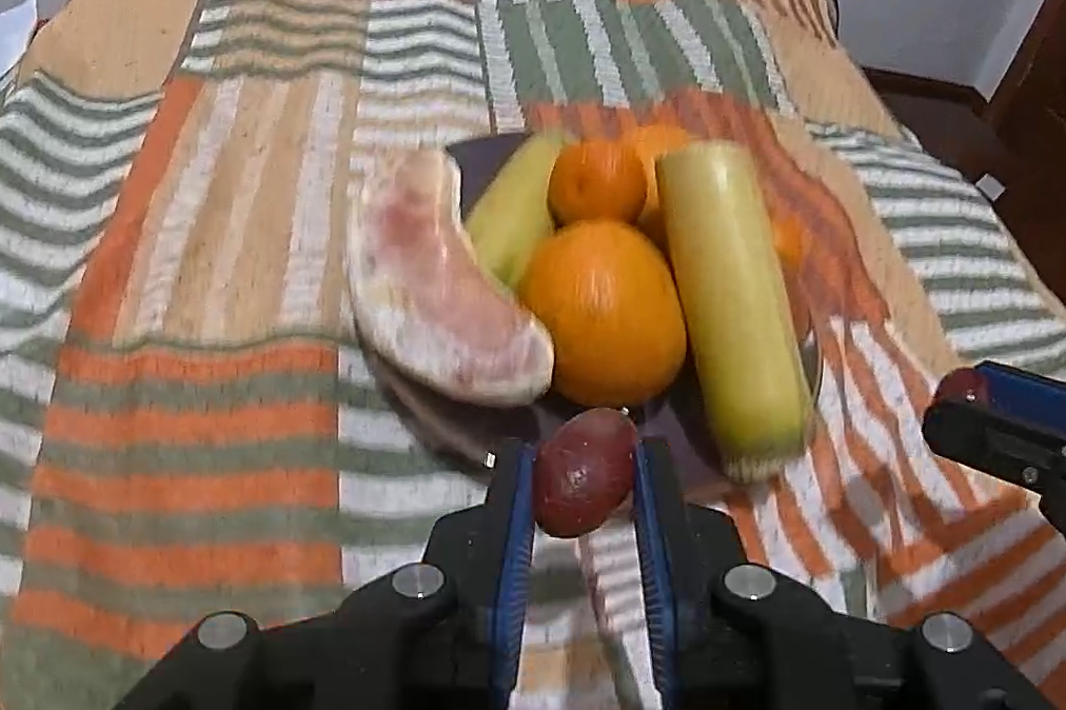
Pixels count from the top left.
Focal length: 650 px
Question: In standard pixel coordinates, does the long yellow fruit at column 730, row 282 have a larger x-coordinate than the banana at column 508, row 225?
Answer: yes

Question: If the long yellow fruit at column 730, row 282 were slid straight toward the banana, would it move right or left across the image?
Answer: left

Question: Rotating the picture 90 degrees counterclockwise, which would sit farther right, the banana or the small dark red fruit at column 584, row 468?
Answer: the small dark red fruit

